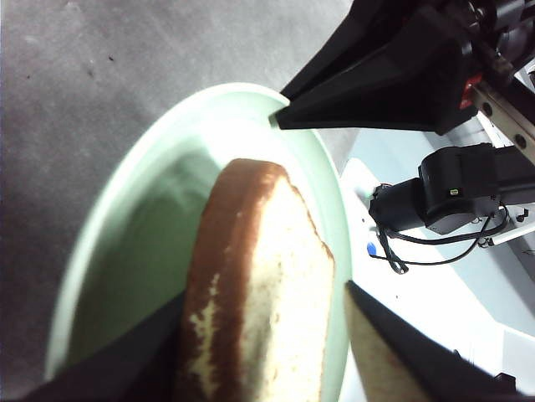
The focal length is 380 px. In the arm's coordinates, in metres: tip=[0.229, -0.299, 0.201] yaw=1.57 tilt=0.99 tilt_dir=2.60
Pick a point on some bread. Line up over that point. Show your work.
Bread: at (259, 284)
Going straight down, the gripper lands at: (276, 292)
Gap right in the image ≈ -0.022 m
Gap up in the image ≈ -0.004 m
Image right, in the arm's axes = (cos(yaw), sin(yaw)) = (cos(1.57), sin(1.57)) = (0.001, 1.000)
Image up, in the arm's axes = (-sin(yaw), cos(yaw)) = (-1.000, 0.001)
Move = gap right × image right + gap up × image up = -0.022 × (0.001, 1.000) + (-0.004) × (-1.000, 0.001) = (0.004, -0.022) m
Target = tip + move = (0.229, -0.299) + (0.004, -0.022) = (0.233, -0.321) m
Distance to move = √(0.004² + (-0.022)²) = 0.022 m
Lined up before the move (within 0.02 m)? 0.022 ≥ 0.02, so no
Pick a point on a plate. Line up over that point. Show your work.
Plate: at (158, 225)
Going straight down, the gripper lands at: (276, 292)
Gap right in the image ≈ -0.032 m
Gap up in the image ≈ 0.025 m
Image right, in the arm's axes = (cos(yaw), sin(yaw)) = (cos(1.57), sin(1.57)) = (0.001, 1.000)
Image up, in the arm's axes = (-sin(yaw), cos(yaw)) = (-1.000, 0.001)
Move = gap right × image right + gap up × image up = -0.032 × (0.001, 1.000) + 0.025 × (-1.000, 0.001) = (-0.025, -0.032) m
Target = tip + move = (0.229, -0.299) + (-0.025, -0.032) = (0.204, -0.331) m
Distance to move = √((-0.025)² + (-0.032)²) = 0.041 m
Lined up before the move (within 0.02 m)? 0.041 ≥ 0.02, so no
